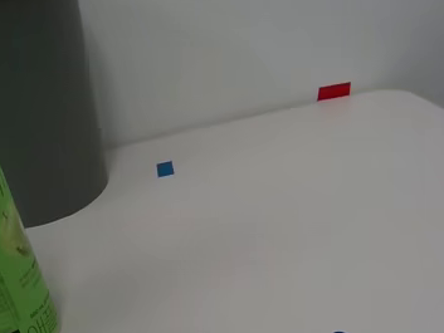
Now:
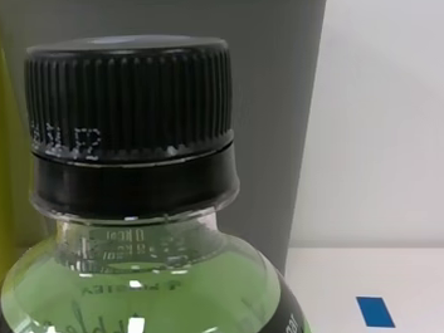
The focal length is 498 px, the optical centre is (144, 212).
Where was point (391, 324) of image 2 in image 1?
[172, 172]
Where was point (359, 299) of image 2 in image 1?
[157, 165]
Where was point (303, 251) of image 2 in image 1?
[130, 146]
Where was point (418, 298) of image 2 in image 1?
[192, 156]
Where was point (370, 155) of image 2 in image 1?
[156, 72]
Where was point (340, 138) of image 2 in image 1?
[133, 65]
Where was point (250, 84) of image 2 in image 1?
[31, 48]
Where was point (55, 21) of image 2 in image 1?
out of view
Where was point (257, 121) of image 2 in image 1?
[42, 67]
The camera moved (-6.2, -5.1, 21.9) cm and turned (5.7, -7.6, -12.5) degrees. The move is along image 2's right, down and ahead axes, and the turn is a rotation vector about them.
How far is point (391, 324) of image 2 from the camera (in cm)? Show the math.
Same point in image 1: (172, 172)
Lens distortion: small
Corrected for the turn = (172, 172) rotated by (-5.7, 7.6, 12.5) degrees = (241, 235)
Disparity in x = 241 - 391 = -150 px
Pixels from centre = 241 - 144 = 97 px
Depth = (focal length * move right - pixels from centre * move ahead) / disparity = (498 * (-6.2) - 97 * 21.9) / (-150) = (-3087.6 - 2124.3) / (-150) = -5211.9 / (-150) = 34.7 cm
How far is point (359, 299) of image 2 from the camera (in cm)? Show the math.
Same point in image 1: (157, 165)
Lens distortion: small
Corrected for the turn = (157, 165) rotated by (-5.7, 7.6, 12.5) degrees = (228, 225)
Disparity in x = 228 - 359 = -131 px
Pixels from centre = 228 - 144 = 84 px
Depth = (focal length * move right - pixels from centre * move ahead) / disparity = (498 * (-6.2) - 84 * 21.9) / (-131) = (-3087.6 - 1839.6) / (-131) = -4927.2 / (-131) = 37.6 cm
